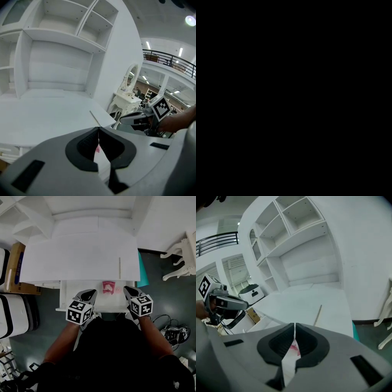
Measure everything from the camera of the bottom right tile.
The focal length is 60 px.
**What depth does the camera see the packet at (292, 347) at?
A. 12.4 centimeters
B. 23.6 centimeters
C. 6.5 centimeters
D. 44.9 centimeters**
B

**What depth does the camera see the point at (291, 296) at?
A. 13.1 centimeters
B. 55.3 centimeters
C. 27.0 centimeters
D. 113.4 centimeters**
B

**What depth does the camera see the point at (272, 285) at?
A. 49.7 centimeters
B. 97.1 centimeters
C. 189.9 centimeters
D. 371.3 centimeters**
B

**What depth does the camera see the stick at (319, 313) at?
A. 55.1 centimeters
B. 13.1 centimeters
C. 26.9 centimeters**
C

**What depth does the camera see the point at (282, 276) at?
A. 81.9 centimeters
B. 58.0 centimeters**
A

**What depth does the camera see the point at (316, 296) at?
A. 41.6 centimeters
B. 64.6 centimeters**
A

